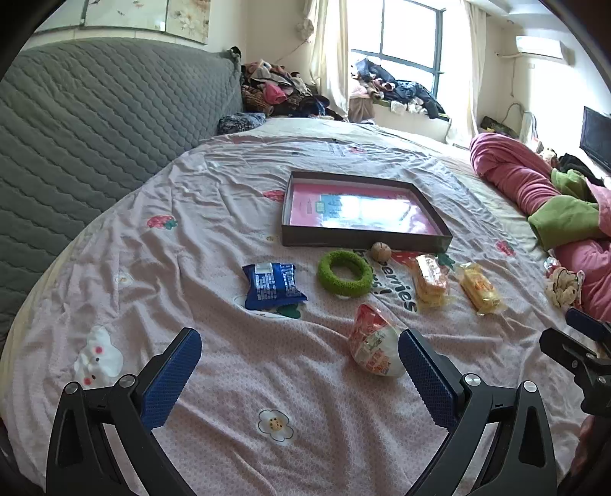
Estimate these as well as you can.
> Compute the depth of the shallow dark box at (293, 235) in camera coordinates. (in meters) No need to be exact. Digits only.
0.38
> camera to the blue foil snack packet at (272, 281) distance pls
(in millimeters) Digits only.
284
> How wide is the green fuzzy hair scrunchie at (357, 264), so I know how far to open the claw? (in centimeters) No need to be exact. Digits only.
7
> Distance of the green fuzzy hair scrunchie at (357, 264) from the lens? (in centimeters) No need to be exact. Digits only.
33
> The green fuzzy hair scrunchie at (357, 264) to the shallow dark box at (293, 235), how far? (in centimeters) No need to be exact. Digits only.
11
